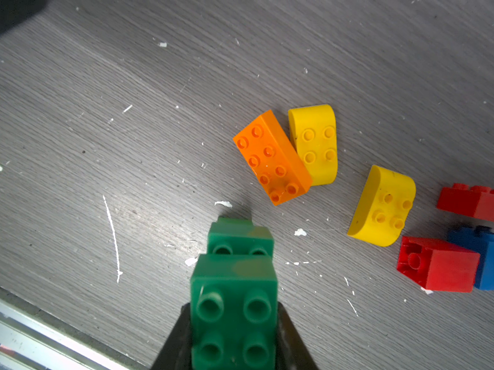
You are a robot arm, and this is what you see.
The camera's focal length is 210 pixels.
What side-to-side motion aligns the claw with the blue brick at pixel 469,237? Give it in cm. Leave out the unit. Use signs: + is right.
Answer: +19.5
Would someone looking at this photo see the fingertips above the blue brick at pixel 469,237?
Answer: no
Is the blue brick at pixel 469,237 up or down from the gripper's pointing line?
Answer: down
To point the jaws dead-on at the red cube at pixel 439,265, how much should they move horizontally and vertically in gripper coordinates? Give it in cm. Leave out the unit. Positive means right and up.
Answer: +16.0, -3.6
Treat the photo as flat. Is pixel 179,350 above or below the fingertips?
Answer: below
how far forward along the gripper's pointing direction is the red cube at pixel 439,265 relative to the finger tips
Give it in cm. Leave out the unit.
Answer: 6.5
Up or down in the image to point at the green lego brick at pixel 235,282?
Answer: up
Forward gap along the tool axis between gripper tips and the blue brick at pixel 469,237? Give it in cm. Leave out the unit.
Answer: 8.3
